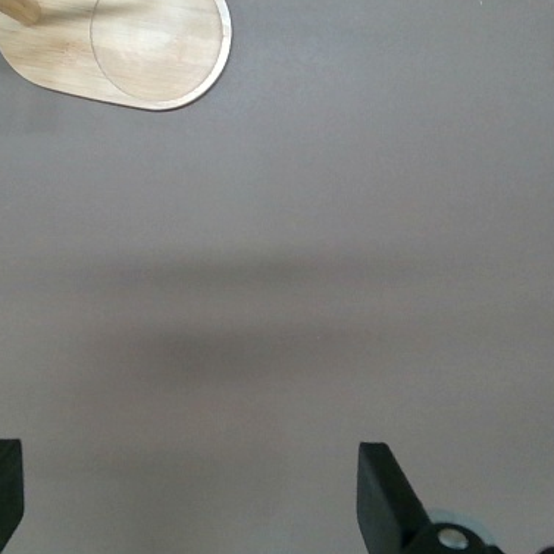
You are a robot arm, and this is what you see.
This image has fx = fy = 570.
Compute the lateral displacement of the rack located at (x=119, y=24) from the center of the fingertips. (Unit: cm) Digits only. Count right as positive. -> -8.8
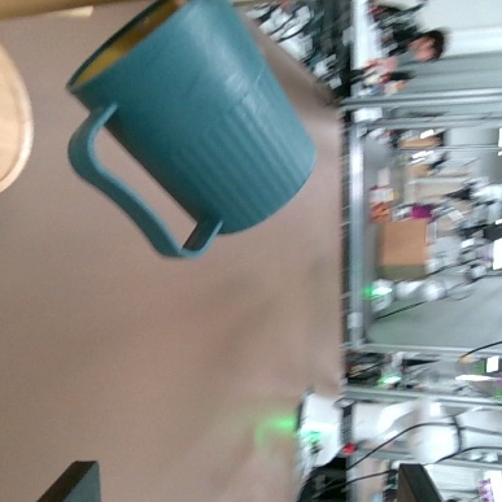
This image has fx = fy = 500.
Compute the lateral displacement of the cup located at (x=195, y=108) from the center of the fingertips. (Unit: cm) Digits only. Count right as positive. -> -2.6
